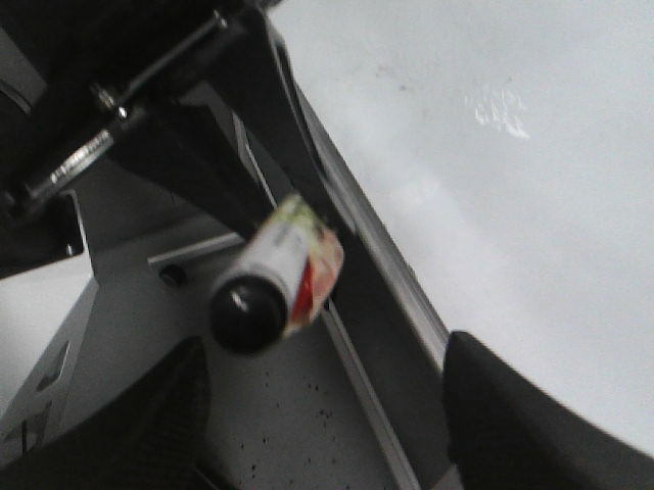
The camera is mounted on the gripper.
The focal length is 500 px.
Quick one: depth of the surface at <201, 99>? Tell me briefly.
Its depth is about 188 mm.

hey which is further back, the surface at <531, 253> or the surface at <8, 312>
Tell me briefly.
The surface at <8, 312>, by depth.

How far does the camera sit from the surface at <358, 97>? Tell me briefly.
Looks like 415 mm.

